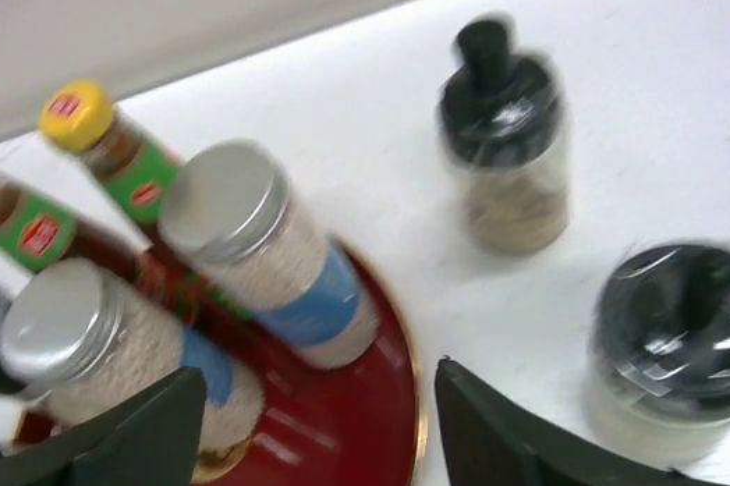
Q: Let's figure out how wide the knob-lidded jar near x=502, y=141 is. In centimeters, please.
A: 5.9 centimeters.
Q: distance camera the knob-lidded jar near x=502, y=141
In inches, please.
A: 10.0 inches.
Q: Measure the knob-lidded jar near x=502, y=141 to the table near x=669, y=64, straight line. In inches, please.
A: 7.7 inches.
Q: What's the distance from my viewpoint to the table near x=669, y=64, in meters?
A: 0.358 meters.
